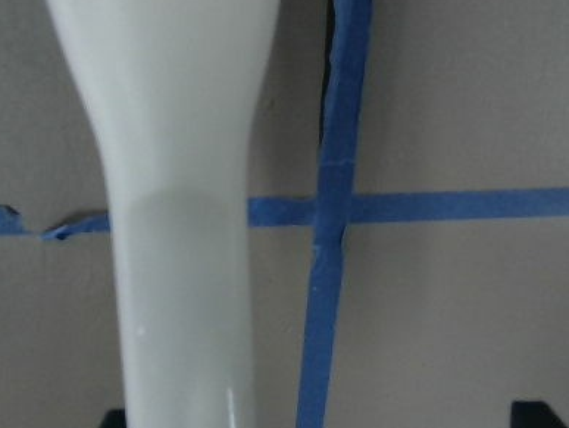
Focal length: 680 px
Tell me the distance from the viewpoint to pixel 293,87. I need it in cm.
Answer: 16 cm
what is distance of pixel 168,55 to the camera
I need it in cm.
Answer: 11 cm
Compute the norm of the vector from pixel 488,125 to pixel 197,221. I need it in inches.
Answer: 4 in
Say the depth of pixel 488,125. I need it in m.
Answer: 0.18 m
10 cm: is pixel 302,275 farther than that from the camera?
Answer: Yes
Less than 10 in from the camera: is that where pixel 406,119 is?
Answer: Yes
